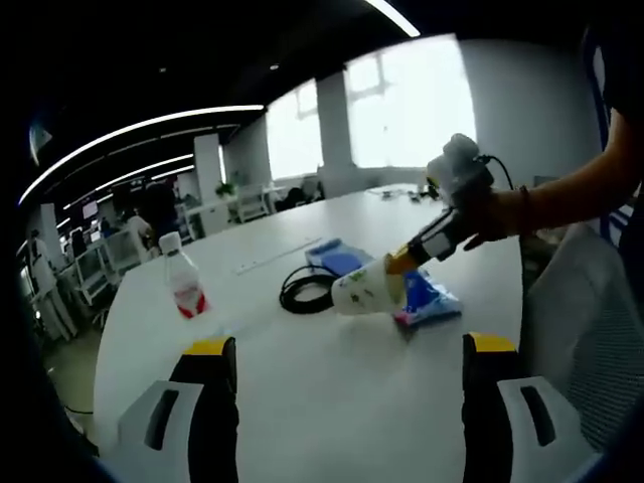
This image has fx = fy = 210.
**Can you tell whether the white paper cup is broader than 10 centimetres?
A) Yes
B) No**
B)

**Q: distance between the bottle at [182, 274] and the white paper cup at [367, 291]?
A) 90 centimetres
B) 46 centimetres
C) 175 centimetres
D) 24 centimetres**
D)

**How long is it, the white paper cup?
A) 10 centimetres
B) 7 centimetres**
A)

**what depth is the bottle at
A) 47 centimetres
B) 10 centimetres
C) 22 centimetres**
C)

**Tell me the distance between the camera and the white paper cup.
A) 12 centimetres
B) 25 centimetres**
B)

